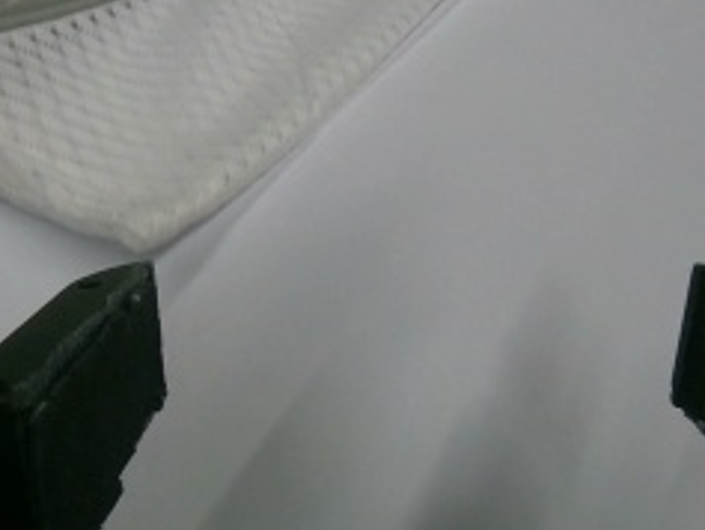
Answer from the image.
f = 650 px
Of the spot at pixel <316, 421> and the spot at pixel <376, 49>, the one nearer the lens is the spot at pixel <316, 421>.
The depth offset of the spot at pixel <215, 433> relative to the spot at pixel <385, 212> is -3.5 cm.
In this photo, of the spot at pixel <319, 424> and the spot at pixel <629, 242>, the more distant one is the spot at pixel <629, 242>.
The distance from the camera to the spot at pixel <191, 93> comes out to 17.9 cm.
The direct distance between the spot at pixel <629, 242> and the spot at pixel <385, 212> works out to 6.5 cm.
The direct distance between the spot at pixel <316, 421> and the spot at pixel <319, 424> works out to 0.1 cm.
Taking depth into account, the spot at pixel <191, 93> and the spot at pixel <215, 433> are 9.5 cm apart.
